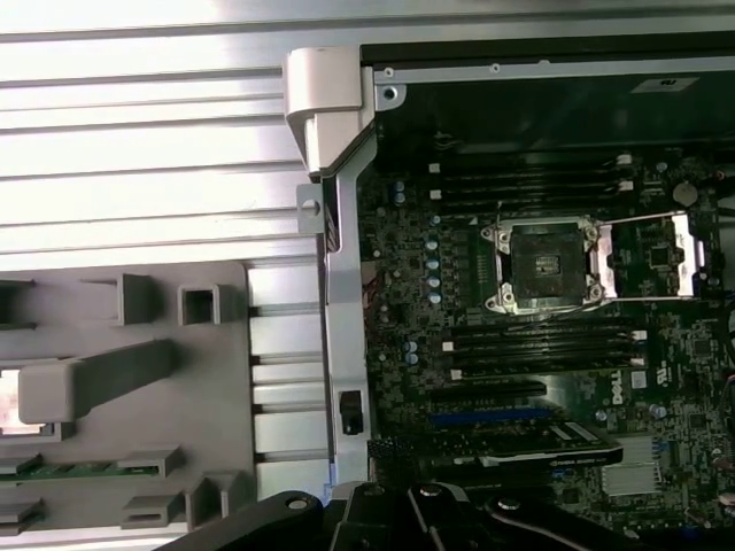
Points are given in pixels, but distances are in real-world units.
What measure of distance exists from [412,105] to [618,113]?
0.469 feet

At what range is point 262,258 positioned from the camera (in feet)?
1.23

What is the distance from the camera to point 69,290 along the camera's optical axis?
36.6 cm

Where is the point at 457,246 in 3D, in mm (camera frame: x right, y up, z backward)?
(71, 26, -350)

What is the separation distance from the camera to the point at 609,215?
0.36 m

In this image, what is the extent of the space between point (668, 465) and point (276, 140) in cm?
41.0

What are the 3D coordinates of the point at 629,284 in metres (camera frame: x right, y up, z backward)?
(0.211, -0.003, -0.360)

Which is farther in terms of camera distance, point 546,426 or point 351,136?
point 546,426

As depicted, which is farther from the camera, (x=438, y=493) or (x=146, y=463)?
(x=146, y=463)

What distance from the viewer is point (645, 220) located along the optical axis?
0.36m

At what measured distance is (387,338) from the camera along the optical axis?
0.35 m

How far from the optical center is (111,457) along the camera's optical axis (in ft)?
1.19

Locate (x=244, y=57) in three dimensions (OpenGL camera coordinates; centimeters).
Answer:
(-10.2, 18.7, -38.0)

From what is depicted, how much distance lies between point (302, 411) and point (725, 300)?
1.153ft

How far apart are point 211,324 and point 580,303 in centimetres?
29.4

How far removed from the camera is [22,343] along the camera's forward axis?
1.193ft

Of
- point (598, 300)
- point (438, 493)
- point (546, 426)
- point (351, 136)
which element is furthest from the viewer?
point (598, 300)

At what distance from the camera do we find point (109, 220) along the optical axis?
37.5 centimetres

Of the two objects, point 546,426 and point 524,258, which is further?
point 524,258

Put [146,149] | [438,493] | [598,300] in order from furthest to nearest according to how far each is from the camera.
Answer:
[146,149] → [598,300] → [438,493]

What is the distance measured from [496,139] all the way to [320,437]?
27.0 cm

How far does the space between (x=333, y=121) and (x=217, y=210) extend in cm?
19.8

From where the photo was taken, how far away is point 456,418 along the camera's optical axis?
1.139ft
